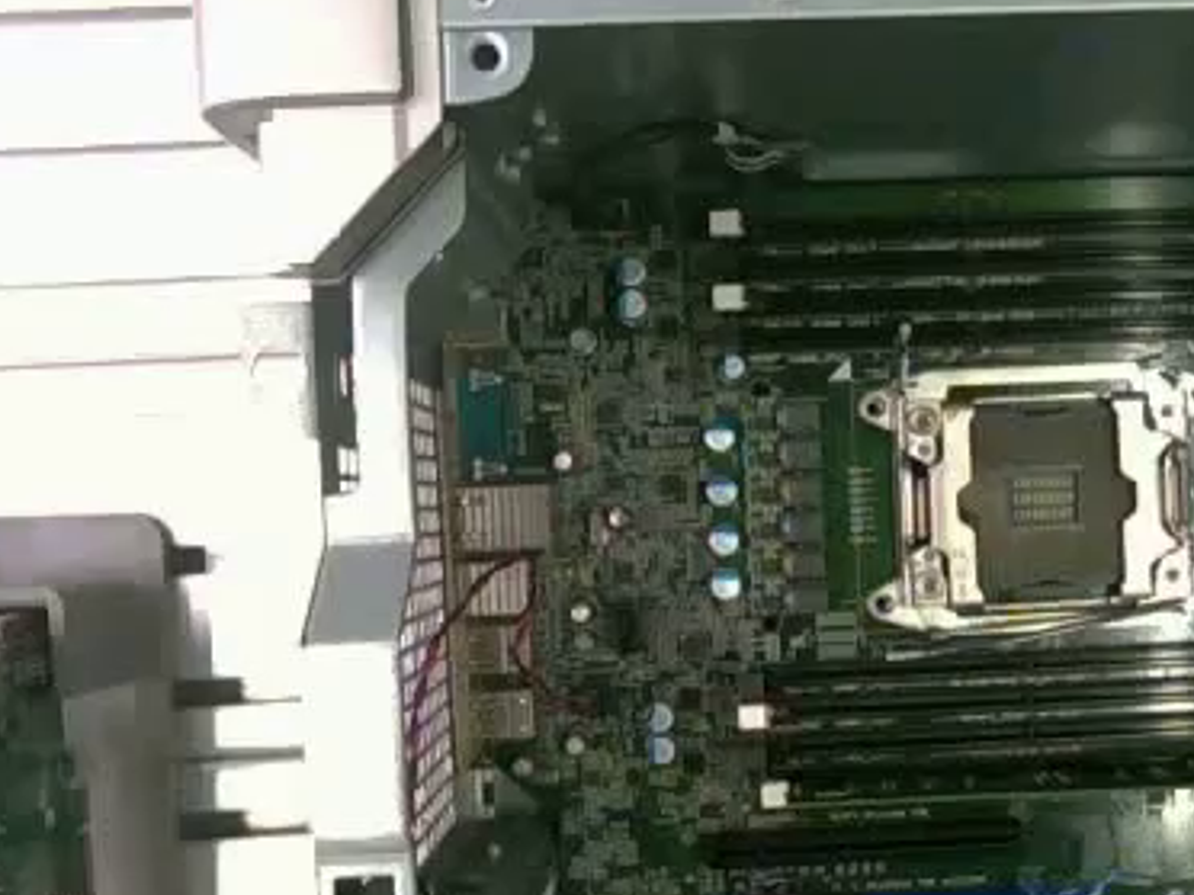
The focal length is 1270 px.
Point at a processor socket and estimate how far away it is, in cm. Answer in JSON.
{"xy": [1041, 508], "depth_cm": 35.9}
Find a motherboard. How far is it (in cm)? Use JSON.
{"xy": [996, 566], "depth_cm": 35.9}
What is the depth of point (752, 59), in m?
0.240
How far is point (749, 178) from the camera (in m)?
0.345
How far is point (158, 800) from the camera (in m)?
0.372
